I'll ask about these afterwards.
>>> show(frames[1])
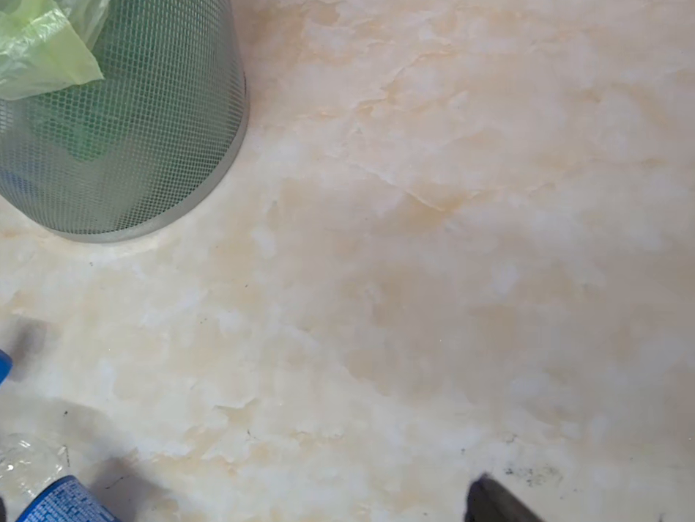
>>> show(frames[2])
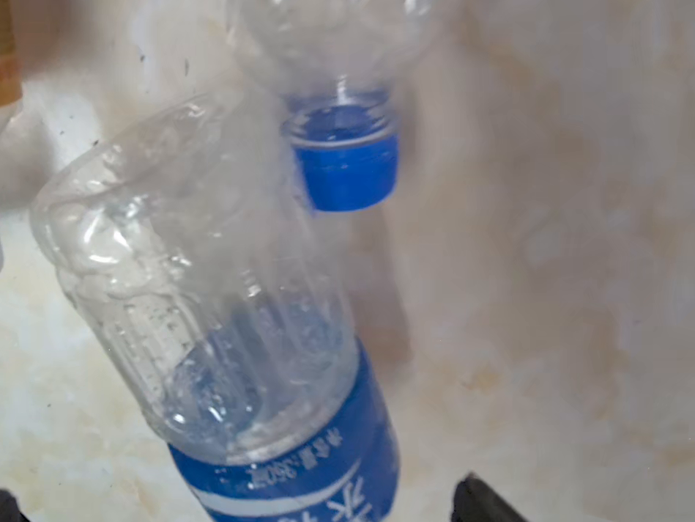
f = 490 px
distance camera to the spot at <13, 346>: 15.3 cm
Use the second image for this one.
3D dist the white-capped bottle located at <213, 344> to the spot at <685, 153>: 17.5 cm
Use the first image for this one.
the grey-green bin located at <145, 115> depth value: 25.4 cm
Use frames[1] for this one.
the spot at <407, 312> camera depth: 32.1 cm
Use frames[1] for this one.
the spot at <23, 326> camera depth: 31.8 cm
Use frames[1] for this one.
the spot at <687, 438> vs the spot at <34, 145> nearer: the spot at <34, 145>
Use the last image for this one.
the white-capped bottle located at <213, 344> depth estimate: 10.7 cm
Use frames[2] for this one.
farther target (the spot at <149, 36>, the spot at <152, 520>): the spot at <152, 520>
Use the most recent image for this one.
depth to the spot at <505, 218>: 18.8 cm
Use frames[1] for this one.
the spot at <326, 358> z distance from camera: 31.0 cm
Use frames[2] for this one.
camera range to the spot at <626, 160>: 19.2 cm
